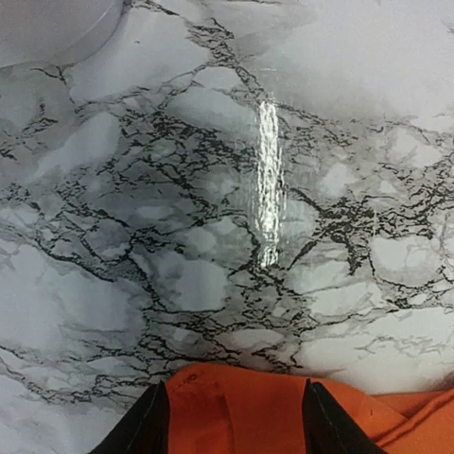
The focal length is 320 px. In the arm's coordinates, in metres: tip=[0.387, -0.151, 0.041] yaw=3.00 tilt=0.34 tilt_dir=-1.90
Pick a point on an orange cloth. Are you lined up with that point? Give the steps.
Orange cloth: at (228, 410)
Spot straight below the gripper: (230, 354)
Gap right in the picture ≈ -0.002 m
Gap up in the picture ≈ -0.021 m
Picture right, in the arm's axes = (cos(yaw), sin(yaw)) = (cos(3.00), sin(3.00)) = (-0.990, 0.141)
Picture up, in the arm's axes = (-sin(yaw), cos(yaw)) = (-0.141, -0.990)
Move = gap right × picture right + gap up × picture up = -0.002 × (-0.990, 0.141) + (-0.021) × (-0.141, -0.990) = (0.005, 0.021) m
Goal = tip + move = (0.387, -0.151) + (0.005, 0.021) = (0.392, -0.130) m
Distance to move = √(0.005² + 0.021²) = 0.022 m
Lined up (within 0.02 m)? 0.022 ≥ 0.02, so no
